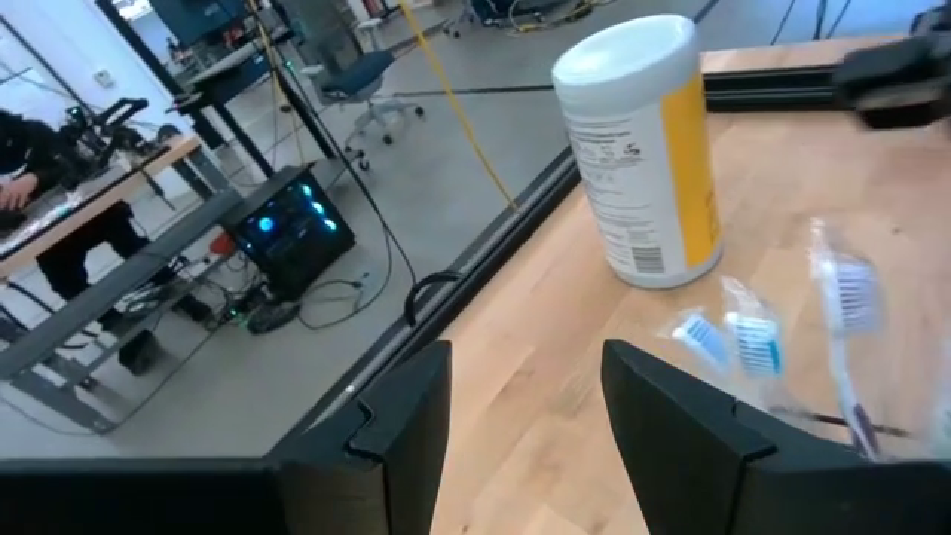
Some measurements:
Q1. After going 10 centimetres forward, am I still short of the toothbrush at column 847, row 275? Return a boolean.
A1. False

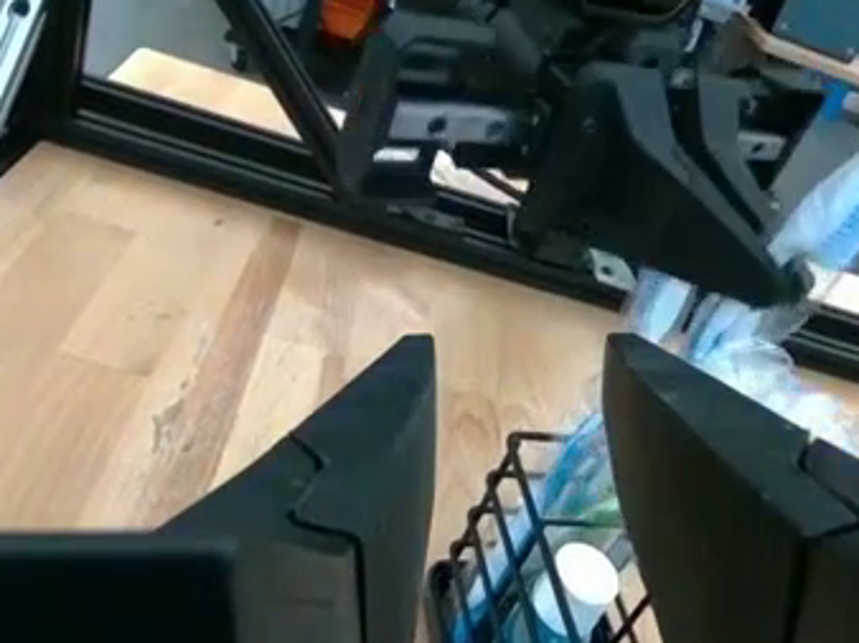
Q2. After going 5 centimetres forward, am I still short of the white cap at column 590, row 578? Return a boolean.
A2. True

